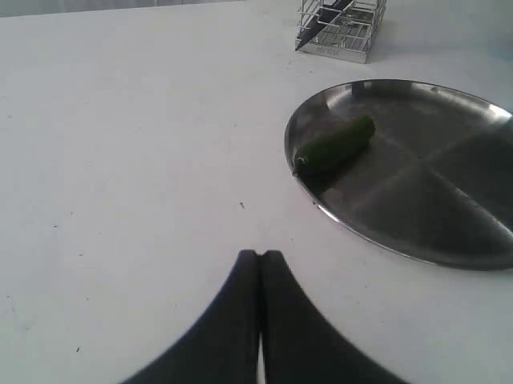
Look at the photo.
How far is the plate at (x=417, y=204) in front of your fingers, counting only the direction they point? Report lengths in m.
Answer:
0.196 meters
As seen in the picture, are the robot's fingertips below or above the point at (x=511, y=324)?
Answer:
above
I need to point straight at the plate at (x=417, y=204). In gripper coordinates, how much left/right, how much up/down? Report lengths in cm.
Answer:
right: 13.1 centimeters and down: 6.6 centimeters
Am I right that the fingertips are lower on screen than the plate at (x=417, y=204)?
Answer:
yes
